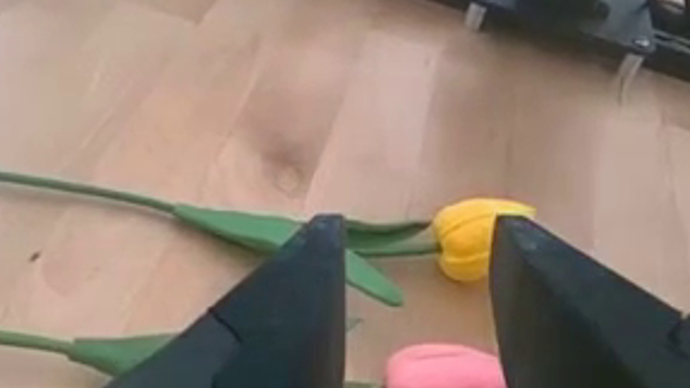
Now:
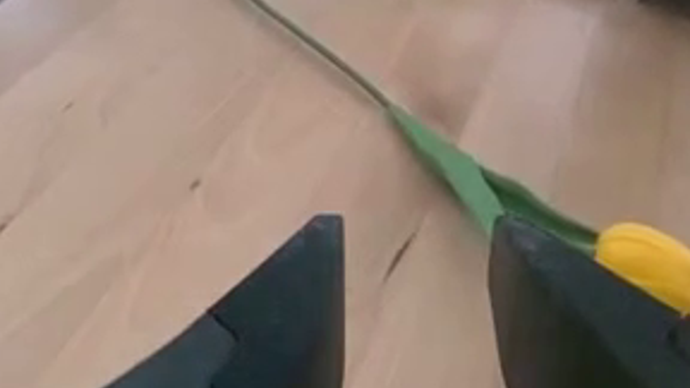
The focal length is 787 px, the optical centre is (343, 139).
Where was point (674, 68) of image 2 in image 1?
[515, 93]
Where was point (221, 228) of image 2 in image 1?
[64, 300]
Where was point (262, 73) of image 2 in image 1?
[104, 131]
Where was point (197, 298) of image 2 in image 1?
[40, 377]
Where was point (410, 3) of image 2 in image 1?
[256, 48]
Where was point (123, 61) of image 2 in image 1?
out of view
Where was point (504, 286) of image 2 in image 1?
on the gripper
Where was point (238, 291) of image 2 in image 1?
on the gripper
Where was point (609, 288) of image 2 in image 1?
on the gripper
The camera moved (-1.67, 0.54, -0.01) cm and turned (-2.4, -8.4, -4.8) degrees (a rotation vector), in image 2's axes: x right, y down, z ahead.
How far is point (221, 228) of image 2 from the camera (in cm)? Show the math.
Match in image 1: (64, 300)
Lens distortion: small
Corrected for the turn = (64, 300) rotated by (2.4, 8.4, 4.8) degrees = (179, 242)
Disparity in x = 179 - 221 = -42 px
Pixels from centre = 179 - 343 = -164 px
Depth = (focal length · move right - pixels from centre · move ahead) / disparity = (787 · (-1.67) - (-164) · (-0.01)) / (-42) = (-1314.29 - 1.64) / (-42) = -1315.93 / (-42) = 31.3 cm
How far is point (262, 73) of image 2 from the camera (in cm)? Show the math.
Match in image 1: (104, 131)
Lens distortion: small
Corrected for the turn = (104, 131) rotated by (2.4, 8.4, 4.8) degrees = (228, 84)
Disparity in x = 228 - 262 = -34 px
Pixels from centre = 228 - 343 = -115 px
Depth = (focal length · move right - pixels from centre · move ahead) / disparity = (787 · (-1.67) - (-115) · (-0.01)) / (-34) = (-1314.29 - 1.15) / (-34) = -1315.44 / (-34) = 38.7 cm
